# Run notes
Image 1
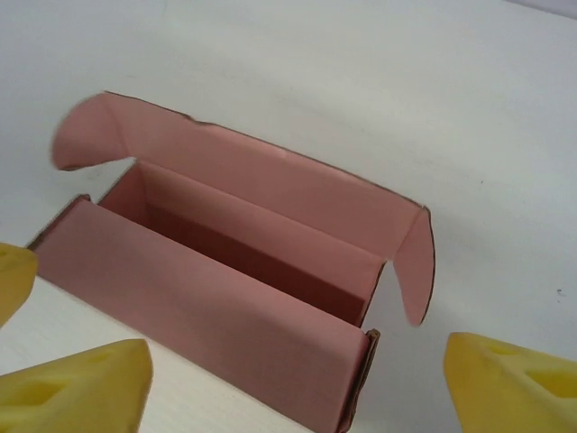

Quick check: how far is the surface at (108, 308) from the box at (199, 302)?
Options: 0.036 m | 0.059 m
0.036 m
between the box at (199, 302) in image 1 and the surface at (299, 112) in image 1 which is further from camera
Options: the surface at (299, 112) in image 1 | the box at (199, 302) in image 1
the surface at (299, 112) in image 1
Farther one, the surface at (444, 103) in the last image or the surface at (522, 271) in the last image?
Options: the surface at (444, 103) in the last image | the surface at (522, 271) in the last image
the surface at (444, 103) in the last image
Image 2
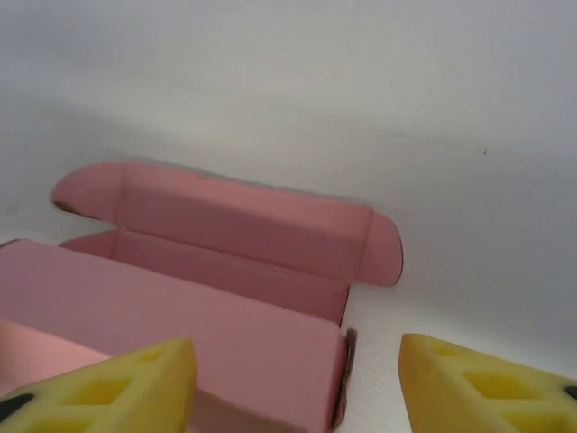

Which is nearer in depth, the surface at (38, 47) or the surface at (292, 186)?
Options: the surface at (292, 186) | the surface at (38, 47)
the surface at (292, 186)
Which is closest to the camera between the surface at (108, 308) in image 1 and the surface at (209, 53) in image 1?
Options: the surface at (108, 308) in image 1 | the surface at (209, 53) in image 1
the surface at (108, 308) in image 1
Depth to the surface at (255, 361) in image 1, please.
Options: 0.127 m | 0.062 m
0.127 m
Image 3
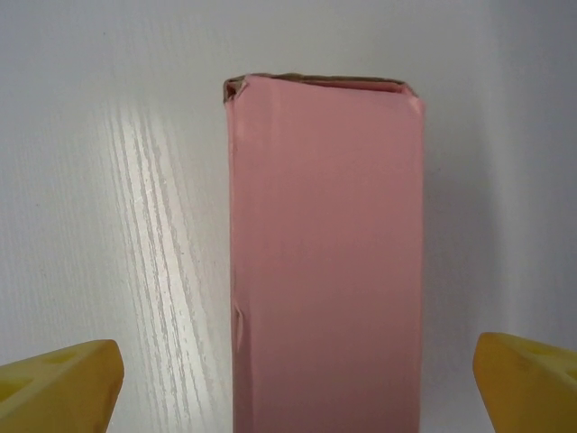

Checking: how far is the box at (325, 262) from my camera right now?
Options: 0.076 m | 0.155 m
0.076 m
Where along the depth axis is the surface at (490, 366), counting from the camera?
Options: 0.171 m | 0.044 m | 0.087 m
0.087 m
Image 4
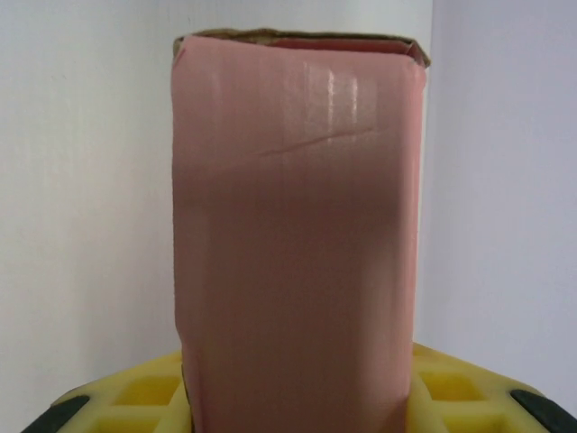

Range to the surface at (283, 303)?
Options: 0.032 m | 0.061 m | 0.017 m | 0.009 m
0.061 m
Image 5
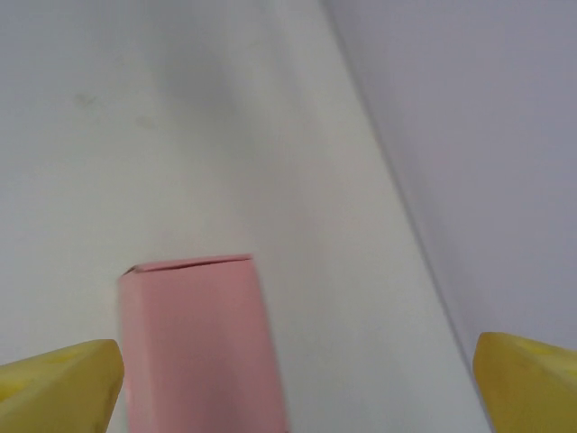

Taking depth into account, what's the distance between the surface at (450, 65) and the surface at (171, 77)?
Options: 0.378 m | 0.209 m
0.378 m
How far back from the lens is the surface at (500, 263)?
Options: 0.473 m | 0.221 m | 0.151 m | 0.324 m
0.473 m
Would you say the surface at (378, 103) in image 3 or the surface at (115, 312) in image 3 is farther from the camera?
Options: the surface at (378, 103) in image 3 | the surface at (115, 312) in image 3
the surface at (115, 312) in image 3
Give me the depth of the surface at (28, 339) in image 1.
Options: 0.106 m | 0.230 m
0.230 m
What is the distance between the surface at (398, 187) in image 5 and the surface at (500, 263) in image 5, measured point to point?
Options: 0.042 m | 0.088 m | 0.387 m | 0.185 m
0.185 m
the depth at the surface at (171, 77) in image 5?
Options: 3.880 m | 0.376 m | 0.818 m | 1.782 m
0.376 m
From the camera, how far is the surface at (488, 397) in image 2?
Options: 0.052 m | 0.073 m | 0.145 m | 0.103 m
0.073 m
